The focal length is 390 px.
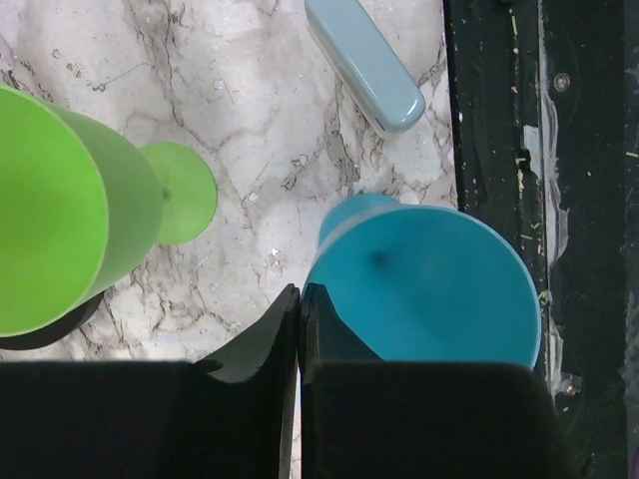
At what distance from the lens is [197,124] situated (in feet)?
0.922

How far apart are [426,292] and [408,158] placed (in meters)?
0.141

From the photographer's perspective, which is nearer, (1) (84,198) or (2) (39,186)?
(2) (39,186)

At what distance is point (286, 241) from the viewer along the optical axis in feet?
0.973

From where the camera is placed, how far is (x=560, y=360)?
1.035ft

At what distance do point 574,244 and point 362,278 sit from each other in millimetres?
211

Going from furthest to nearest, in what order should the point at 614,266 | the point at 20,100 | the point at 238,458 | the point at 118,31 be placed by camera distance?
1. the point at 614,266
2. the point at 118,31
3. the point at 20,100
4. the point at 238,458

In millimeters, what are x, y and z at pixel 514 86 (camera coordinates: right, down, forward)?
(139, -115, 282)

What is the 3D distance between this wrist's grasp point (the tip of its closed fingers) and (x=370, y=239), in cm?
4.4

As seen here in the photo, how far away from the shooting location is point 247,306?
0.304 m

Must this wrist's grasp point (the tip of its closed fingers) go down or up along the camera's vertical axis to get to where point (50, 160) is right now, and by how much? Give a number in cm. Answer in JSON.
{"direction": "up", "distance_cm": 5.9}

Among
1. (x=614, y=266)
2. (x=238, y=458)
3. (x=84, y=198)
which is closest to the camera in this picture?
(x=238, y=458)

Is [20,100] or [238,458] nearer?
[238,458]

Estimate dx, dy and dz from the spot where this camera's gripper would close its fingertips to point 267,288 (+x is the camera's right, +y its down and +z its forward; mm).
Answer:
(-36, 16, 153)

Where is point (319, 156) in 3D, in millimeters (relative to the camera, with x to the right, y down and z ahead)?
(-2, -65, 287)

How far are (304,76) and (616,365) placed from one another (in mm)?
337

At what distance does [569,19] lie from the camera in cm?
27.2

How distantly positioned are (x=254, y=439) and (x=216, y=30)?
0.286 m

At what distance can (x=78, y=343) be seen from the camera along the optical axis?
0.306 m

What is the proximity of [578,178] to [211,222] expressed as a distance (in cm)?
27.8

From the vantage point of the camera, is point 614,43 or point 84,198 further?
point 614,43

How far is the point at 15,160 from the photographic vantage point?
0.553ft

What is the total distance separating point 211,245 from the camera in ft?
0.970

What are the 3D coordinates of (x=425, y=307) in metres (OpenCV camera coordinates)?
(0.046, 0.028, 0.176)

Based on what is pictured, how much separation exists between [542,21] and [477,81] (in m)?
0.059

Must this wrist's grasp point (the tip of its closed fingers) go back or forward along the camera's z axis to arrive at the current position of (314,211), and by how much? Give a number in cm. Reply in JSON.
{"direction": "forward", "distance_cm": 14.4}

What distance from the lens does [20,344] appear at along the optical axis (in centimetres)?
28.6
